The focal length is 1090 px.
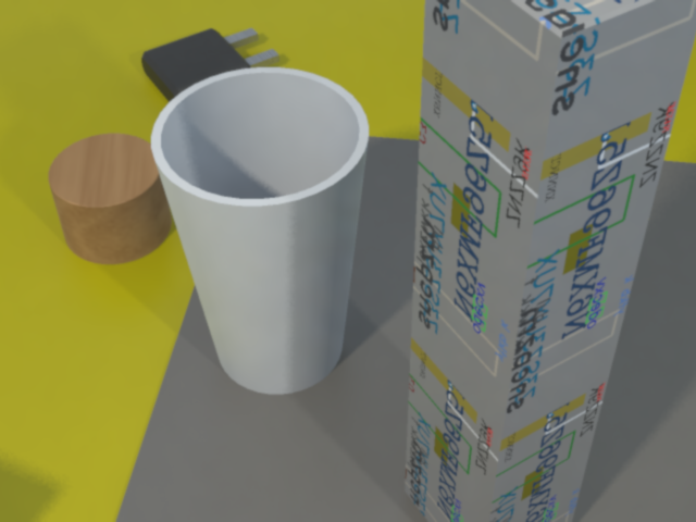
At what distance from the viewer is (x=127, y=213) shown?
43.9 cm

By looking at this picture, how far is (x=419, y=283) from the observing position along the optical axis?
0.30 meters

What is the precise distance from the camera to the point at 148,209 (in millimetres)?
446

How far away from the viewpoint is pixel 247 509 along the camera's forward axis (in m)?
0.37

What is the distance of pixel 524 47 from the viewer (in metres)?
0.21

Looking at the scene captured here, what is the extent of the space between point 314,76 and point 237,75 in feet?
0.09

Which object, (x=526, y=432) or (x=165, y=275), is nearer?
(x=526, y=432)

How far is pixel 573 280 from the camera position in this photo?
25.8 cm

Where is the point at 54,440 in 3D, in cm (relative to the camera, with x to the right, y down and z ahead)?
(-10.6, 6.5, 39.5)

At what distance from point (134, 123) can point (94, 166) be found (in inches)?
3.07

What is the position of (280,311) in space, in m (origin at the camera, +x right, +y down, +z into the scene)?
(-0.023, 0.017, 0.365)

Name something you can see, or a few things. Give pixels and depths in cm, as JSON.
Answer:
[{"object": "cup", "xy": [268, 246], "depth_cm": 33.8}, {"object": "cylinder", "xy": [110, 198], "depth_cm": 43.5}, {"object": "charger", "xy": [200, 60], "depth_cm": 53.1}]

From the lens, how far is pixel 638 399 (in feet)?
1.32

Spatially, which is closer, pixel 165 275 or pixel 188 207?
pixel 188 207

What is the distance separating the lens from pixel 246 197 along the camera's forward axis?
40.0cm

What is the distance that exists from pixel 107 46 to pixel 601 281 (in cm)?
37.3

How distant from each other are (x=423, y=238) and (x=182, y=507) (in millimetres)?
149
